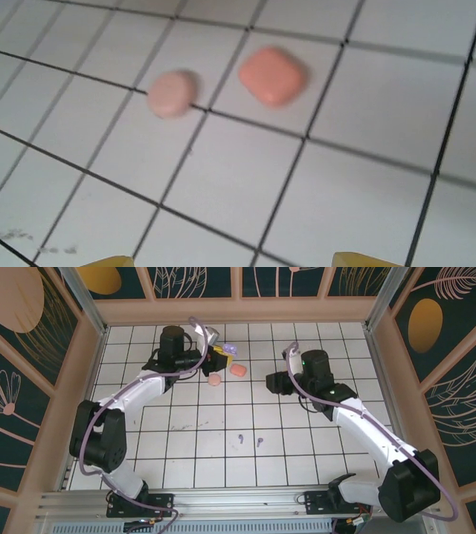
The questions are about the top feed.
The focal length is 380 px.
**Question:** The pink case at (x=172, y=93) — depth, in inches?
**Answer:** 14.3 inches

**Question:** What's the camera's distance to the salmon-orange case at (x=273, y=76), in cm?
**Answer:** 33.0 centimetres

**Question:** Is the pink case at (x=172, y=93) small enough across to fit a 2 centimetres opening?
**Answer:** no

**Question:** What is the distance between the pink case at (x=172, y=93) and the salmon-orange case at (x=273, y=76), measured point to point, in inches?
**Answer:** 3.9 inches

